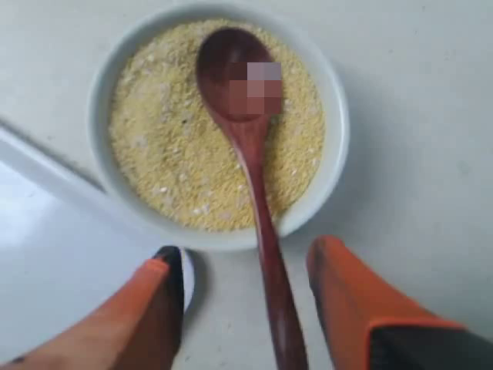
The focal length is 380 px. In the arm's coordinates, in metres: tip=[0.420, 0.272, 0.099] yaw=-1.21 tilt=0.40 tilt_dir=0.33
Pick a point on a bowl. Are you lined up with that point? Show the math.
Bowl: at (177, 234)
Spot straight below the gripper: (244, 245)
Gap right in the image ≈ -0.032 m
Gap up in the image ≈ 0.005 m
Image right, in the arm's axes = (cos(yaw), sin(yaw)) = (cos(-1.21), sin(-1.21)) = (0.353, -0.936)
Image up, in the arm's axes = (-sin(yaw), cos(yaw)) = (0.936, 0.353)
Move = gap right * image right + gap up * image up = -0.032 * (0.353, -0.936) + 0.005 * (0.936, 0.353) = (-0.007, 0.032) m
Goal = tip + move = (0.420, 0.272) + (-0.007, 0.032) = (0.413, 0.304) m
Length of the move = sqrt((-0.007)^2 + 0.032^2) = 0.033 m
Lined up (within 0.02 m)? 0.033 >= 0.02, so no
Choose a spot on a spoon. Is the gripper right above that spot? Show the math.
Spoon: at (225, 53)
Spot straight below the gripper: (244, 245)
Gap right in the image ≈ -0.012 m
Gap up in the image ≈ 0.094 m
Image right, in the arm's axes = (cos(yaw), sin(yaw)) = (cos(-1.21), sin(-1.21)) = (0.353, -0.936)
Image up, in the arm's axes = (-sin(yaw), cos(yaw)) = (0.936, 0.353)
Move = gap right * image right + gap up * image up = -0.012 * (0.353, -0.936) + 0.094 * (0.936, 0.353) = (0.084, 0.044) m
Goal = tip + move = (0.420, 0.272) + (0.084, 0.044) = (0.504, 0.316) m
Length of the move = sqrt(0.084^2 + 0.044^2) = 0.095 m
Lined up (within 0.02 m)? 0.095 >= 0.02, so no
